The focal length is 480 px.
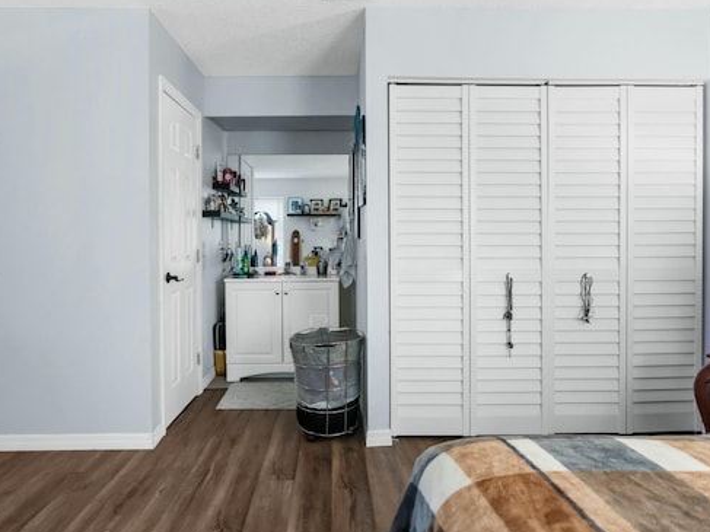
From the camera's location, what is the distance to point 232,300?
161 inches

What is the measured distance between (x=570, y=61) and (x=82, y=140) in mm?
2824

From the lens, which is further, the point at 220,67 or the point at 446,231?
the point at 220,67

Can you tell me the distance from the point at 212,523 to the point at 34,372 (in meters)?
1.50

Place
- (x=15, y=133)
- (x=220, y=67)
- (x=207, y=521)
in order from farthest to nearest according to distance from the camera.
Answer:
(x=220, y=67)
(x=15, y=133)
(x=207, y=521)

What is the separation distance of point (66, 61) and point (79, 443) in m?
2.18

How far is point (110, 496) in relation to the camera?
221 centimetres

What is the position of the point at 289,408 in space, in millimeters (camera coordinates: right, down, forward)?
(-470, 1020, 3418)

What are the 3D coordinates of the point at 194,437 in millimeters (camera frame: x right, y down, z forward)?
(-976, 1045, 2893)

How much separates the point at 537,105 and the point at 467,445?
225 centimetres

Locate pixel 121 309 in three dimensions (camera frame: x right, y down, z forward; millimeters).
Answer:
(-1340, 251, 2726)

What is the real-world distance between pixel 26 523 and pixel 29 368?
3.28 ft

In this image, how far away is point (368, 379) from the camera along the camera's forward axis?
2802mm

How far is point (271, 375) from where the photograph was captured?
421 centimetres

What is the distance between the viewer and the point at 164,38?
2.95 meters

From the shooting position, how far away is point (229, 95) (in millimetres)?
3901

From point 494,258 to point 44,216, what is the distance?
2.60 meters

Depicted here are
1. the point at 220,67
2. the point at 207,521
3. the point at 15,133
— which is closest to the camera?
the point at 207,521

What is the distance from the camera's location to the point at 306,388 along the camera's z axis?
288cm

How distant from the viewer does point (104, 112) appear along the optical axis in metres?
2.70

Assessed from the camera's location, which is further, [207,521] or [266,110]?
[266,110]

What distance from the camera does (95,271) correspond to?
2712 mm

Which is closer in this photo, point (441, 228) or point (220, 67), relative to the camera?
point (441, 228)
